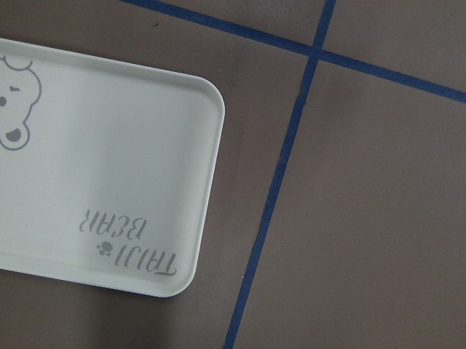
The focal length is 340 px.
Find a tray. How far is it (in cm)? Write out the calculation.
Pixel: (109, 142)
Opposite edges: (75, 282), (115, 61)
Apparent span = √((115 − 75)² + (282 − 61)²) = 225 px
True span ≈ 22.6 cm
Distance from the camera = focal length × true span / apparent span = 340 × 22.6 / 225 = 34.2 cm
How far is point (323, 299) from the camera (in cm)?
35.9
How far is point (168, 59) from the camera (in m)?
0.33
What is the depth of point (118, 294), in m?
0.35
